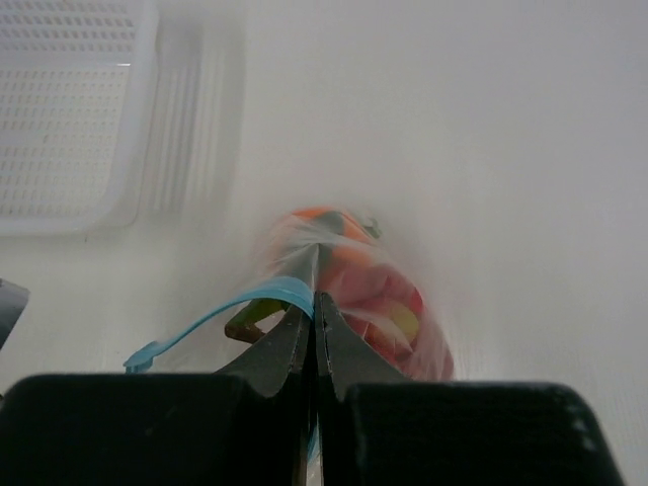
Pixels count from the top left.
From the lens, point 353,367 is about 8.1 cm away.
Between point 128,71 and point 626,345, the one that lies farther from the camera is point 128,71.
Along the camera's viewing axis, point 183,256 is 38.4 cm out.
